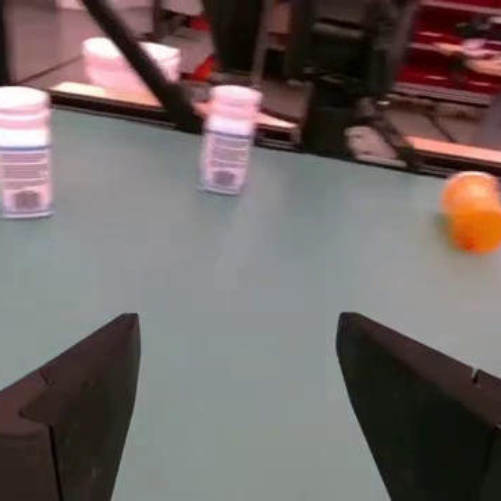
1. How far is the small white bottle at column 17, row 105 displaced sideways from the gripper fingers?
A: left 4.9 inches B: right 4.9 inches
A
2. In the wrist cam view, is the small white bottle at column 17, row 105 up or down from where the gripper points, and by how much?
A: up 1.7 inches B: down 1.7 inches
A
3. Give the along-axis distance from the fingertip plane to the small white bottle at column 17, row 105.
A: 11.8 inches B: 5.7 inches C: 8.2 inches D: 4.0 inches
C
